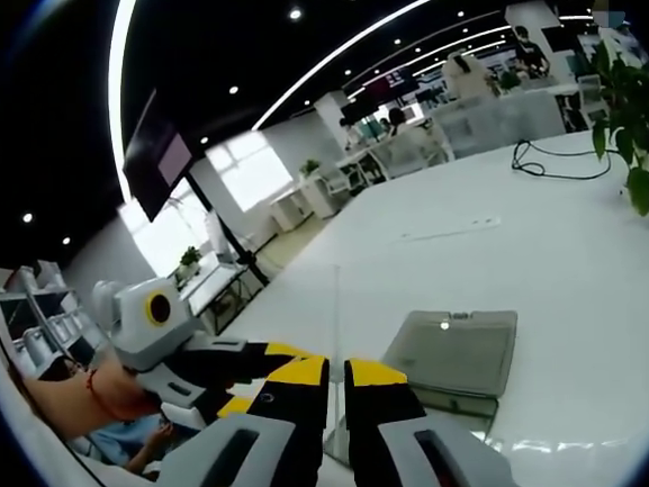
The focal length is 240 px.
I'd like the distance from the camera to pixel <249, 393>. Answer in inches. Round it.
16
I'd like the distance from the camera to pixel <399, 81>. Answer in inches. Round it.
84
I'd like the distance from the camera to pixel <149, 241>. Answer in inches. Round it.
153
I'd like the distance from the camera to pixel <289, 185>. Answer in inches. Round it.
228
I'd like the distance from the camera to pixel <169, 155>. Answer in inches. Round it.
27
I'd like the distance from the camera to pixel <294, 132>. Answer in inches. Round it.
237
